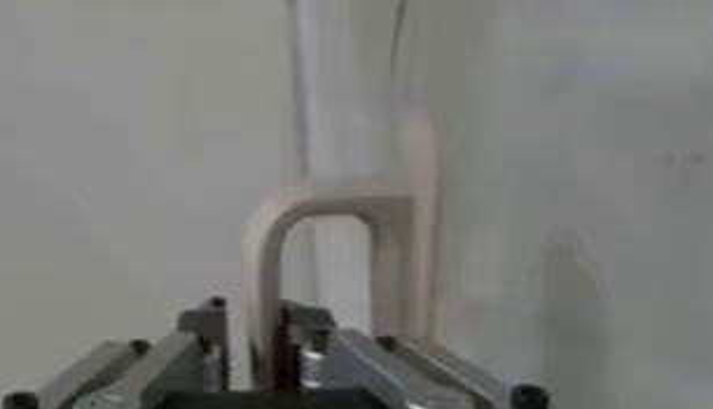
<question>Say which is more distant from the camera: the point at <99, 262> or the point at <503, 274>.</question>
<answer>The point at <99, 262>.</answer>
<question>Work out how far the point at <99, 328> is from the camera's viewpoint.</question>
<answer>62.8cm.</answer>
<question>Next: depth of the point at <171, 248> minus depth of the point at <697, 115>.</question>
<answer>45.7cm.</answer>
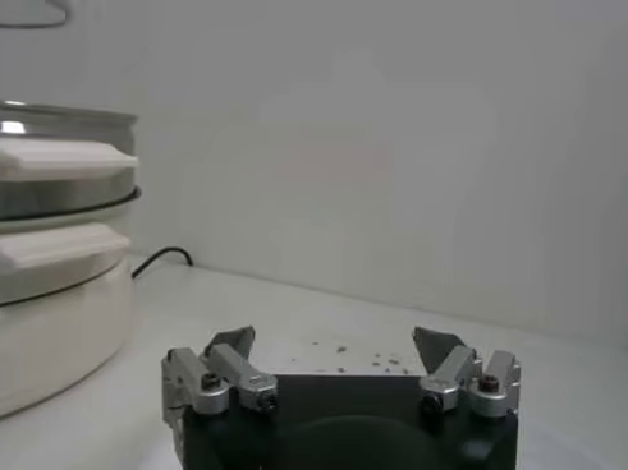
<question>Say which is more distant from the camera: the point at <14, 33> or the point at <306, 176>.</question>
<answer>The point at <14, 33>.</answer>
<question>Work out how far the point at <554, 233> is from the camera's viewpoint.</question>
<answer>49.5cm.</answer>
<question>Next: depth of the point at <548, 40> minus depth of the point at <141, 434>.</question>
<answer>16.2cm.</answer>
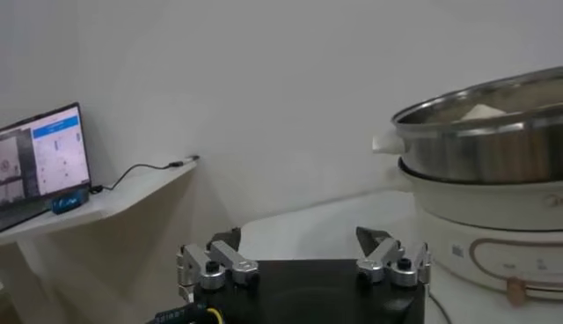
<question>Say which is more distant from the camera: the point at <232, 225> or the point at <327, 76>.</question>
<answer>The point at <232, 225>.</answer>
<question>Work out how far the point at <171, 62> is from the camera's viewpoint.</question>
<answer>73.9cm.</answer>
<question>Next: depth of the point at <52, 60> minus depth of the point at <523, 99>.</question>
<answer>31.3cm.</answer>
